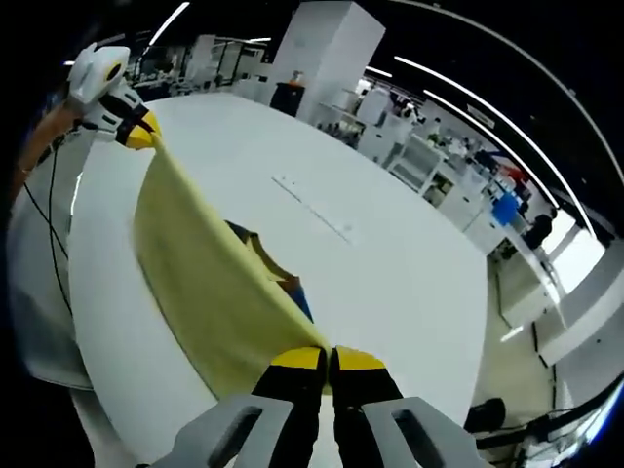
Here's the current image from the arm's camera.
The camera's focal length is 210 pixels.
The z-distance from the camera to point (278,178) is 54 centimetres.
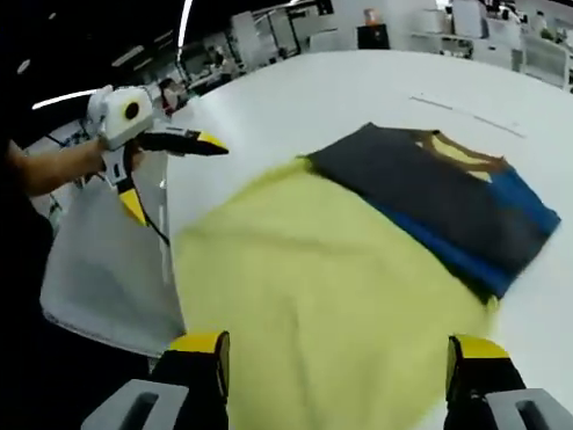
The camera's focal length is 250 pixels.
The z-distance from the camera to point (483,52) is 127 centimetres.
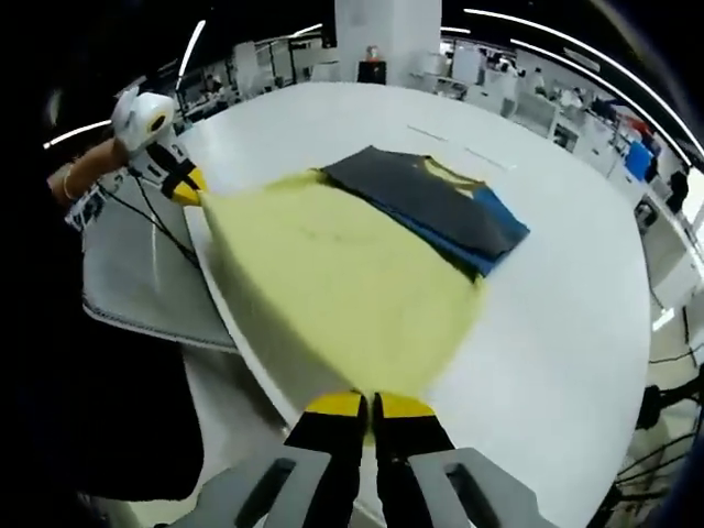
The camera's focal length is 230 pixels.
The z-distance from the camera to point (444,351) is 20 centimetres.
